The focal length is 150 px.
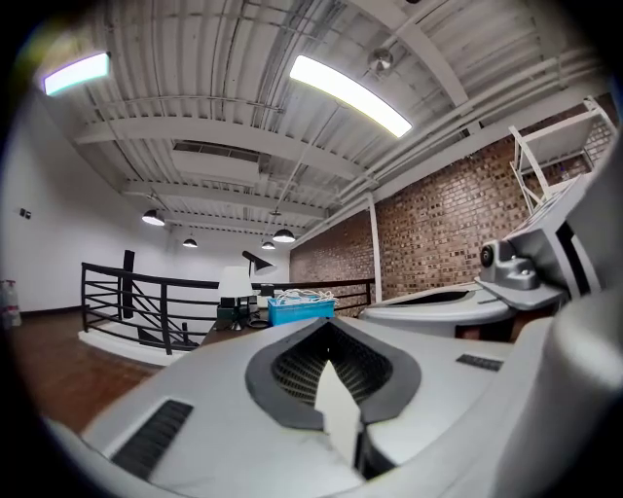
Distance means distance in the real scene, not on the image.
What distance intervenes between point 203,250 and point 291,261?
325.3 cm

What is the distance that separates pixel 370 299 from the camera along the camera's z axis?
216.1 cm

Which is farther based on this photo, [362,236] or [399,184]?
[362,236]

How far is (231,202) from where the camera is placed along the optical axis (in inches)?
110.55

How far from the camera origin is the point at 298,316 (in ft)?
2.548

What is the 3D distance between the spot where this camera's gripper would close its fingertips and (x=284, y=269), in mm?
5505

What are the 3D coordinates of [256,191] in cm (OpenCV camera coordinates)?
(-133.9, -120.3, 292.6)

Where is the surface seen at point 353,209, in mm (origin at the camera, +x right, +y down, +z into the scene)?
(727, -761, 2919)

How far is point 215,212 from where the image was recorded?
3718 mm

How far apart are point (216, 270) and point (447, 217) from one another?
5.883 metres

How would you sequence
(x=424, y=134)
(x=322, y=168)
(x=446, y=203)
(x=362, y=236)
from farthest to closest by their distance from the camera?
(x=362, y=236), (x=322, y=168), (x=446, y=203), (x=424, y=134)

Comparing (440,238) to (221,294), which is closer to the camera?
(221,294)

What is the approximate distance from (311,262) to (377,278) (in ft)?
8.212

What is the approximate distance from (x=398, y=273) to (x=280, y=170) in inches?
100.09

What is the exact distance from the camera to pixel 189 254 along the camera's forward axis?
3954mm

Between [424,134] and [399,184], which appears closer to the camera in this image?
[424,134]

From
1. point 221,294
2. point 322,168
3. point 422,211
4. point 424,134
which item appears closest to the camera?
point 221,294

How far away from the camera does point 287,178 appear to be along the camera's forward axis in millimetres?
2418

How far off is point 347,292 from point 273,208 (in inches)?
96.08

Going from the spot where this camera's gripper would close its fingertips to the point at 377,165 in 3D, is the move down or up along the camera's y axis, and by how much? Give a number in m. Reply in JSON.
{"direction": "up", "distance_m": 1.158}

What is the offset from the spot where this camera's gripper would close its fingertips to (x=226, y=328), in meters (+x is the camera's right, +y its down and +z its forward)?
(-0.517, 0.400, 0.562)

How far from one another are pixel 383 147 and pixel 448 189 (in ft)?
3.560

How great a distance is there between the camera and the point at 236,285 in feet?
2.316

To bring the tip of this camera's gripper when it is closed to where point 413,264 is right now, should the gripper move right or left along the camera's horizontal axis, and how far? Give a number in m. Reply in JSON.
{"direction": "right", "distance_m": 1.268}

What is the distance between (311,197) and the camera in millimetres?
3282

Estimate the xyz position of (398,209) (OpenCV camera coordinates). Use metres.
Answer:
(1.217, -0.563, 2.037)

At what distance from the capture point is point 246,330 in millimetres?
692
